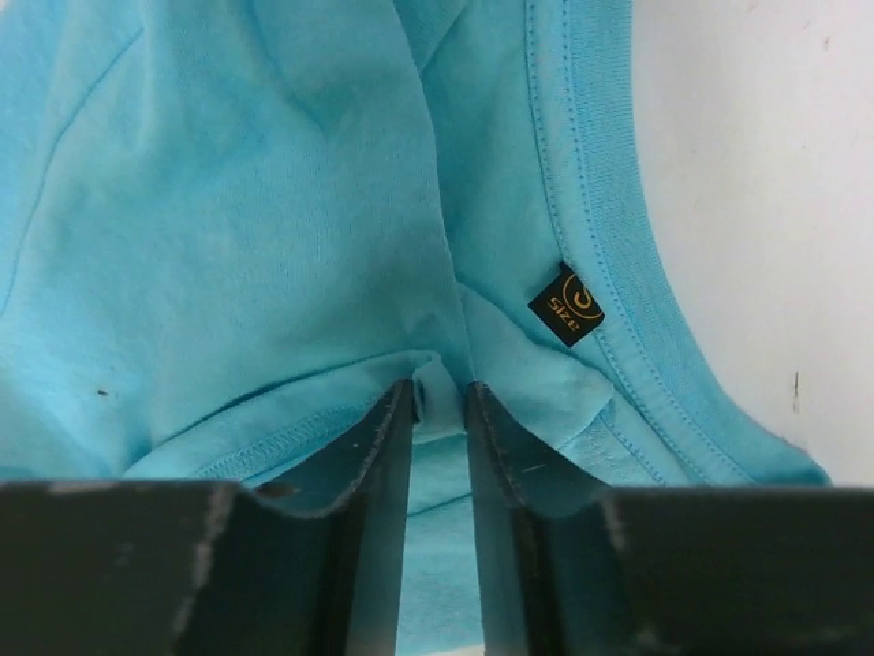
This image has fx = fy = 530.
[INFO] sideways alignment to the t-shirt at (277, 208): Left 42 millimeters
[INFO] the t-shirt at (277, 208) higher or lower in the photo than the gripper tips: Higher
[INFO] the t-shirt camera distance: 140 millimeters
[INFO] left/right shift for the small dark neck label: Right 34 millimeters
